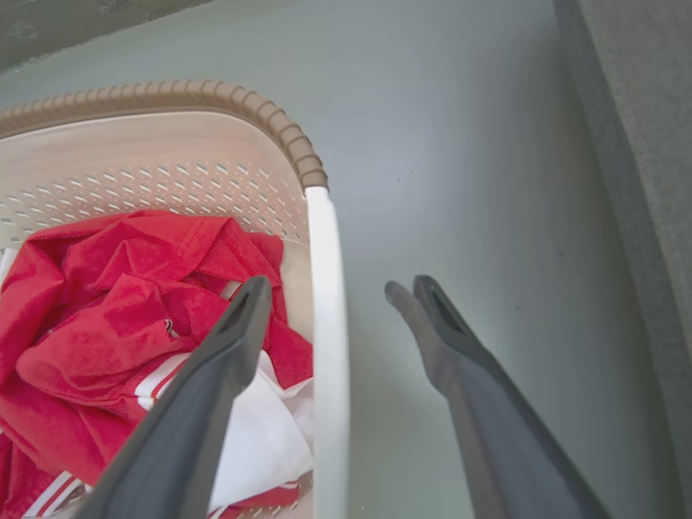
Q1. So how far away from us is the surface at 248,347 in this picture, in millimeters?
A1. 89mm

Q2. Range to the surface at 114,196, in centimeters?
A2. 22.1cm

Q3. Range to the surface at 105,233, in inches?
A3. 8.4in

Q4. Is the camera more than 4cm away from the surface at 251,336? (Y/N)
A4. Y

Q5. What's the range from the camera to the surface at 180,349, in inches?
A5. 7.9in

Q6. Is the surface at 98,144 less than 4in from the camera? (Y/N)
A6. N

